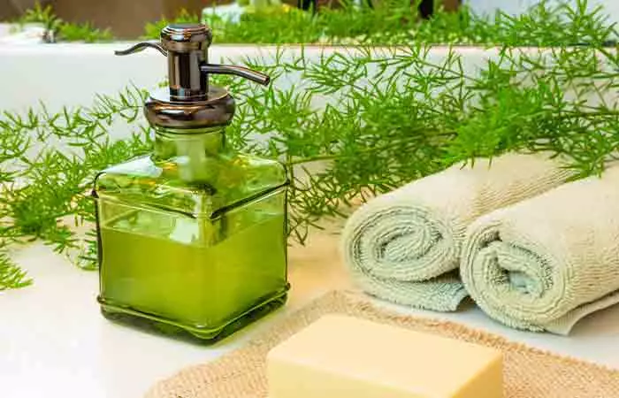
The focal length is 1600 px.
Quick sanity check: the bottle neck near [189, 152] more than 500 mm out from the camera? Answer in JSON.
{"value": true}

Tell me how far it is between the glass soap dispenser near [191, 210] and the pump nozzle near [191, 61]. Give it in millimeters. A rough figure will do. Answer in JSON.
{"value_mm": 81}

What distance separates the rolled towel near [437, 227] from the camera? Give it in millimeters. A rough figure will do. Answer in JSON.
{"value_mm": 923}

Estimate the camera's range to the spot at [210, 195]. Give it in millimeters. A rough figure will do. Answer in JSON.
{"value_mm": 879}

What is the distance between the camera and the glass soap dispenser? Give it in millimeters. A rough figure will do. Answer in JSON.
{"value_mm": 878}

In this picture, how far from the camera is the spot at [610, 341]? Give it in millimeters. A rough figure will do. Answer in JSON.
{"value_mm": 895}

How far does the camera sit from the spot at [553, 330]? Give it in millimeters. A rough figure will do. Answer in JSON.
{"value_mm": 904}

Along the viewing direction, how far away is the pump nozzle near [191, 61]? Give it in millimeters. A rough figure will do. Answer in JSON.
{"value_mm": 870}

